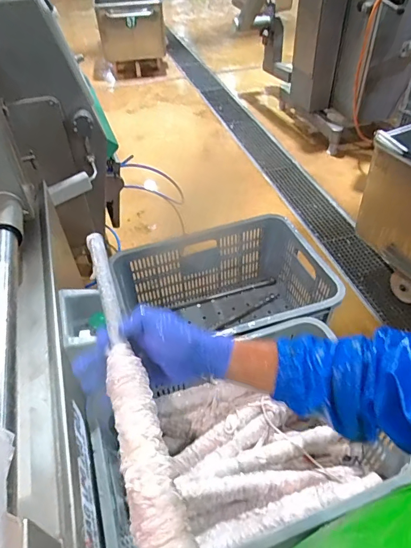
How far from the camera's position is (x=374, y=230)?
6.162 feet

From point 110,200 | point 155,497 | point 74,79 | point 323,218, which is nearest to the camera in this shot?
point 155,497

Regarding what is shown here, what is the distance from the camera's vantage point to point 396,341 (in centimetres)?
39.7

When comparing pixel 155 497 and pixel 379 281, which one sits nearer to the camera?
pixel 155 497

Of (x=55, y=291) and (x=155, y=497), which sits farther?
(x=55, y=291)

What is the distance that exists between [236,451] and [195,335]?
0.467 metres

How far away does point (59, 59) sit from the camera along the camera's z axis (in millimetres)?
1325

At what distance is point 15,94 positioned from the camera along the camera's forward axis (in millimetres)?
1393

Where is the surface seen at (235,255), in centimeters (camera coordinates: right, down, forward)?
(9.1, -5.7, 118.5)

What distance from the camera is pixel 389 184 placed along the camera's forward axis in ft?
5.523

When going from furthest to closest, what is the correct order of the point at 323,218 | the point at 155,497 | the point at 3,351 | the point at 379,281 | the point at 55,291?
the point at 323,218, the point at 379,281, the point at 55,291, the point at 3,351, the point at 155,497

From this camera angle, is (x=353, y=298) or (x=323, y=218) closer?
(x=353, y=298)

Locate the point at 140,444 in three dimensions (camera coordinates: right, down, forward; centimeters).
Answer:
(-6.1, 16.0, 36.6)

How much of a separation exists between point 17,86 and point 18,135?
0.190 m

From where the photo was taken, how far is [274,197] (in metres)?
2.668

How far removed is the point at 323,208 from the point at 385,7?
1122 mm

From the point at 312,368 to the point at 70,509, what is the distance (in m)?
0.341

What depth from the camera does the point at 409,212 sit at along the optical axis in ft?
5.799

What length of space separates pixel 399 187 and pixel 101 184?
130.4 cm

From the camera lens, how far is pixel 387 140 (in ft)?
5.417

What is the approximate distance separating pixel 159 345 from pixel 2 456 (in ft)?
0.605

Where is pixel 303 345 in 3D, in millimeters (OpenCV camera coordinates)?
(111, 81, 443)

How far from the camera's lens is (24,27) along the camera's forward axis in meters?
1.223
